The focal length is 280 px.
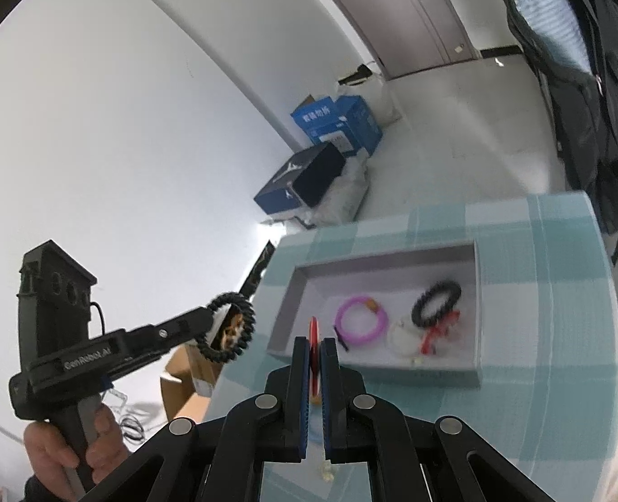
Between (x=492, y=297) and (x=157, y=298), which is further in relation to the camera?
(x=157, y=298)

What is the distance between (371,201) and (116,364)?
1084mm

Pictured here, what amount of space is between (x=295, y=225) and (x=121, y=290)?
724 mm

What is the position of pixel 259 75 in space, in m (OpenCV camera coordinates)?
(-0.255, -0.909, 1.222)

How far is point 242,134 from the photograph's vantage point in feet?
3.783

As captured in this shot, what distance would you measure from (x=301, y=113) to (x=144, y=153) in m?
0.782

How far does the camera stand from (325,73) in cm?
156.7

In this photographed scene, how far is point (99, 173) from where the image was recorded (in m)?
0.745

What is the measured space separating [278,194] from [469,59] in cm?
192.0

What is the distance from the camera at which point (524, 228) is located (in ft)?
0.707

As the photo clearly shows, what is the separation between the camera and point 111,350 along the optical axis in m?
0.125

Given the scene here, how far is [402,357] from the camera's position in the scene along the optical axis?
0.725ft

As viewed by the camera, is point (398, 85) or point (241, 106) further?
point (398, 85)

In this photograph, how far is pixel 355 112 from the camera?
124.8 cm

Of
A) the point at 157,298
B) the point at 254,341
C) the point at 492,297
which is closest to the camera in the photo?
the point at 492,297

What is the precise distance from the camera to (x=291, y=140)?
136.8 centimetres

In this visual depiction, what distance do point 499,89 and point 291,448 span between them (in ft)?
5.795

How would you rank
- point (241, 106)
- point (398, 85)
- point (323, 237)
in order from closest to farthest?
point (323, 237), point (241, 106), point (398, 85)

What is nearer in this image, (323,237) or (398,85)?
(323,237)

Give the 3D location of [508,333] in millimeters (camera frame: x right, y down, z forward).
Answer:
(161, 64, 176)

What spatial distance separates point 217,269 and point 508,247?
102.9cm

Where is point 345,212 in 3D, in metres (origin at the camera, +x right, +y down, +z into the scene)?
(0.136, -0.145, 1.043)

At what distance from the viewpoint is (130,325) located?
826 millimetres
